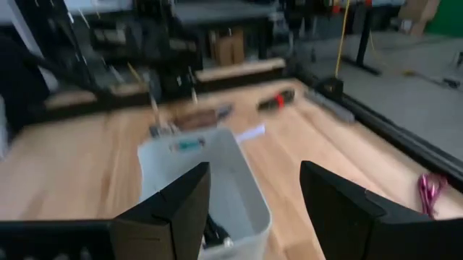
In the wrist camera image, pointing straight at the grey tray at pixel x=242, y=177 requires the gripper to move down.
Depth-wise, along the approach, the grey tray at pixel x=242, y=177 lies in front of the fingers by 19 cm.
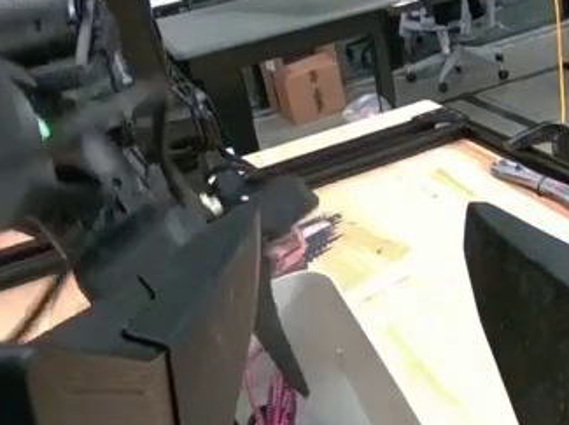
In the wrist camera image, pointing straight at the tray at pixel x=333, y=336 requires the gripper to move down.
Depth-wise, along the approach, the tray at pixel x=333, y=336 lies in front of the fingers by 23 cm.
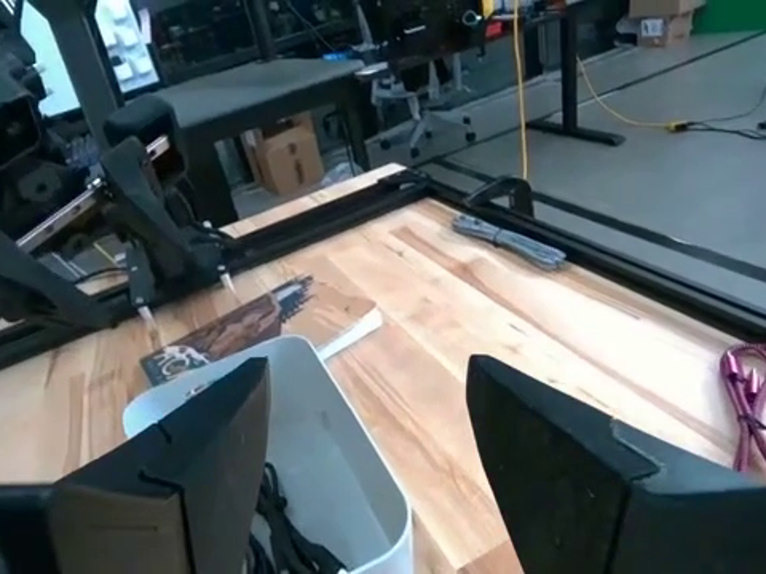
Depth-wise, along the approach, the dark printed card at pixel x=233, y=337 lies in front of the fingers by 39 cm.
